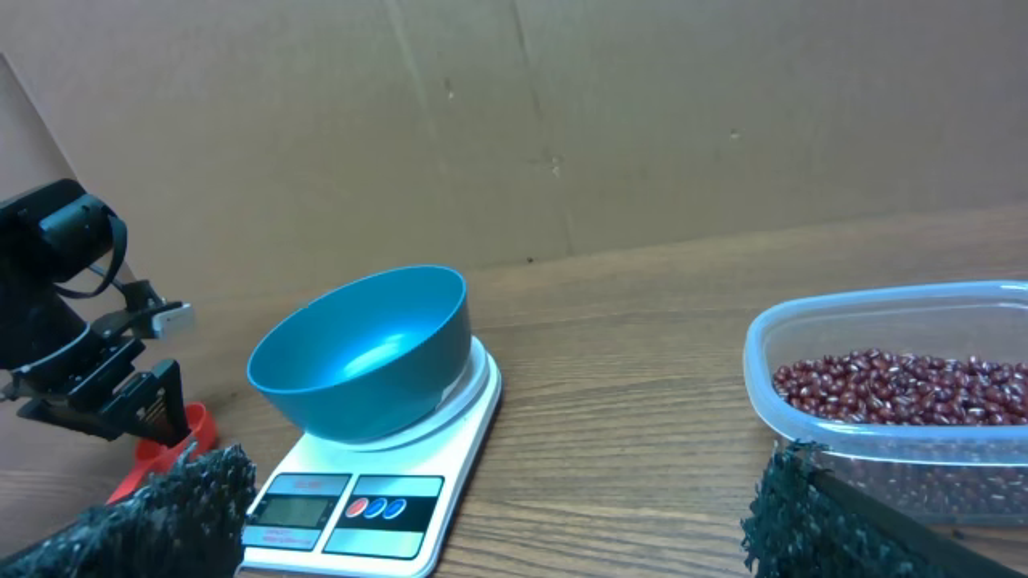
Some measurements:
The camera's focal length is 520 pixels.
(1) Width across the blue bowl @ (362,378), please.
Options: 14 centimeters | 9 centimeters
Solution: 14 centimeters
